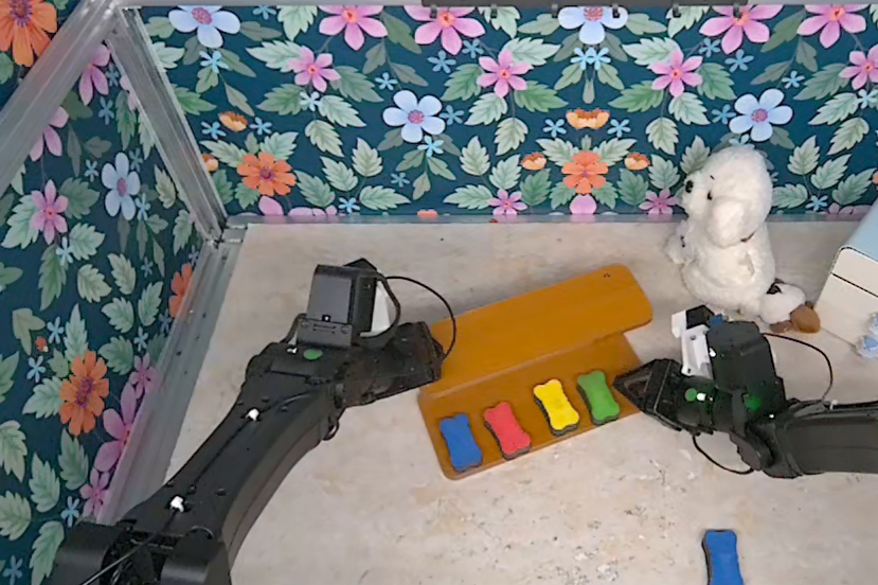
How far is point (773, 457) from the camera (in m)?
0.76
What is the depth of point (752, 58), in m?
1.05
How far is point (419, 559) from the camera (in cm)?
89.6
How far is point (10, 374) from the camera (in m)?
0.83
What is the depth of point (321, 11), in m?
0.99
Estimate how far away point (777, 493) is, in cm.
94.4
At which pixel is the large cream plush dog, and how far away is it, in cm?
(724, 240), 99.0 cm
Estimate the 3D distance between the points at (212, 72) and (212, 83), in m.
0.02
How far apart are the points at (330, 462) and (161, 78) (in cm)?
57.7
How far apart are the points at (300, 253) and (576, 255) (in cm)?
42.6
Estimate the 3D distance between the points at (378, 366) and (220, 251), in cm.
60.0
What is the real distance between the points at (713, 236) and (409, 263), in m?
0.47
